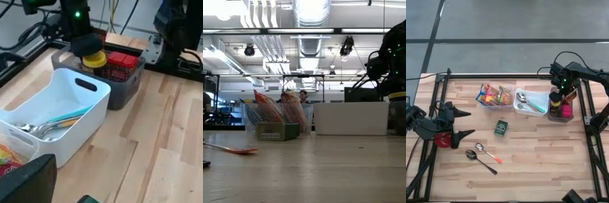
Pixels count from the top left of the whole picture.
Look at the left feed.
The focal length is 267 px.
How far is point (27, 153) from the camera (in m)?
0.438
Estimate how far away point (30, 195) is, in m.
0.083
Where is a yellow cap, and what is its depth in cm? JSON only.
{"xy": [94, 60], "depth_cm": 56.1}
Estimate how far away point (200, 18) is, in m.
1.152
